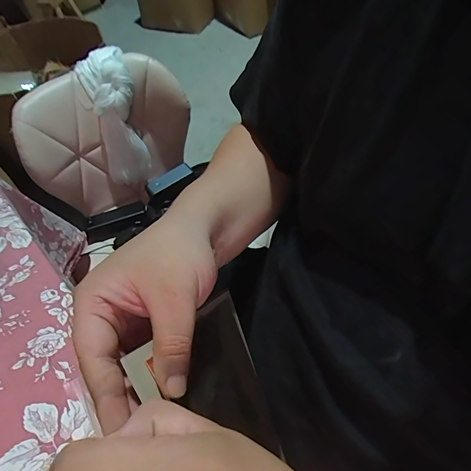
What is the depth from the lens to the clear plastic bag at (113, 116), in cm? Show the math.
Edge pixels: (94, 49), (140, 183)
True size across the line of sight ≈ 33.4 cm
Size in pixels = √((140 − 94)² + (183 − 49)²) = 142 px
Focal length ≈ 340 px
Distance from the camera = focal length × true size / size in pixels = 340 × 33.4 / 142 = 80.0 cm
